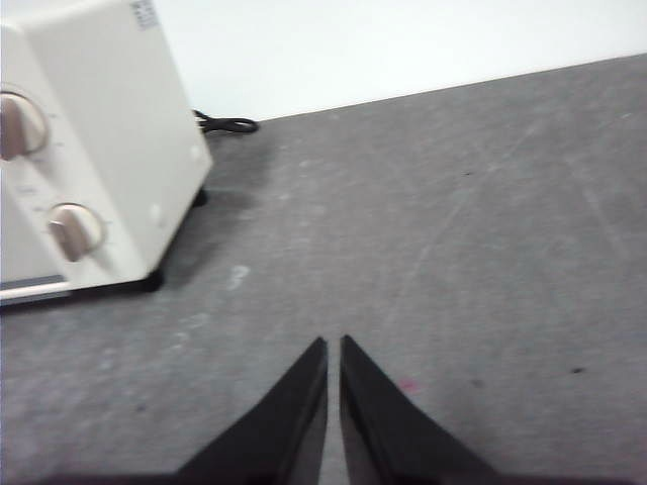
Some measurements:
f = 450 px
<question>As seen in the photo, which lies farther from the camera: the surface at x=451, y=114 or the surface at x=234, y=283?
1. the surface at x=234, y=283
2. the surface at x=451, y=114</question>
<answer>2.</answer>
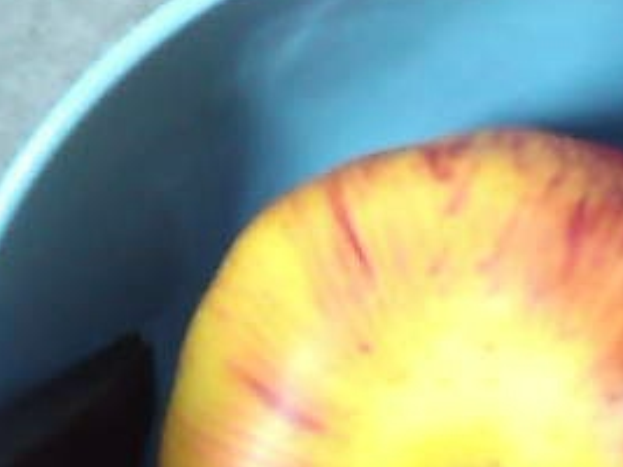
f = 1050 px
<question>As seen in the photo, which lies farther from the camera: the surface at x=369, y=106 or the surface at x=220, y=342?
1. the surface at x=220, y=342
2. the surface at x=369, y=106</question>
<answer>2.</answer>
